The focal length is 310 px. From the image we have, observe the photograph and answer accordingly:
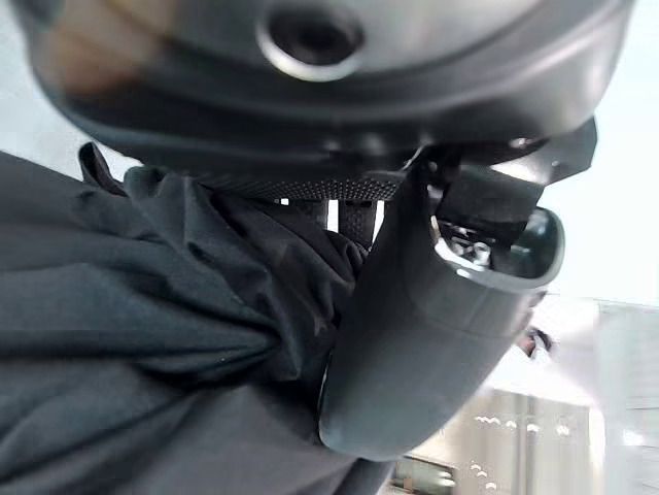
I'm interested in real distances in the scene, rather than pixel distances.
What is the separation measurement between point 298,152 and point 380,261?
0.034m

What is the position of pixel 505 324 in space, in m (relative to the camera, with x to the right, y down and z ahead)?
(0.035, 0.014, 0.069)

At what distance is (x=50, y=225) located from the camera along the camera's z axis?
0.112m

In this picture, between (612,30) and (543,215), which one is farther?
(543,215)

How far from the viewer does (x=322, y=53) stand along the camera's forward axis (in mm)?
46

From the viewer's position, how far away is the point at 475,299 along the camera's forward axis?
0.066m

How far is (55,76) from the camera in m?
0.049

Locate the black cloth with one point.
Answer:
(144, 339)

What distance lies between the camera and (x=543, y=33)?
41mm

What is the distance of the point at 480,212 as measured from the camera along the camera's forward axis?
6.9cm

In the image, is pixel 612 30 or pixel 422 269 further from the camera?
pixel 422 269

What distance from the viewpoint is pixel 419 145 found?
0.062 meters

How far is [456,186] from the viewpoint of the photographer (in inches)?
2.59

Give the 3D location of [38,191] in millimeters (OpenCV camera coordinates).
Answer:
(-128, -29, 130)

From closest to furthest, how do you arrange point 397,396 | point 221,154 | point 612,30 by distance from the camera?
1. point 612,30
2. point 221,154
3. point 397,396

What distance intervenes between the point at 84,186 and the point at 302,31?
0.151m

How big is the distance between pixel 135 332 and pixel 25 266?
44mm

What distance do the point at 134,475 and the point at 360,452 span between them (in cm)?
6.4
